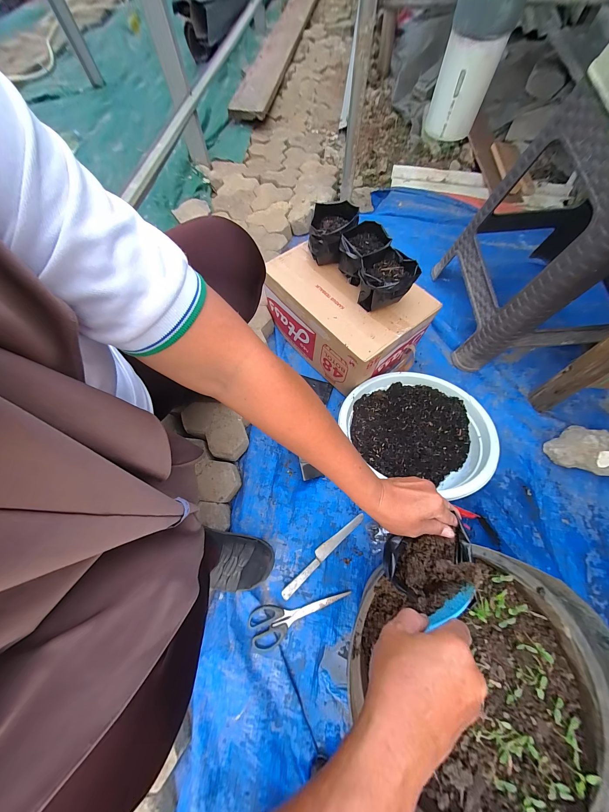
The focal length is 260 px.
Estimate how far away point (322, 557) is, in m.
0.548
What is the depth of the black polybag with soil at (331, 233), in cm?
62.7
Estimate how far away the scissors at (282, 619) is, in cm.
51.2
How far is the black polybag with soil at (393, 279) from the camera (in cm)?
56.9
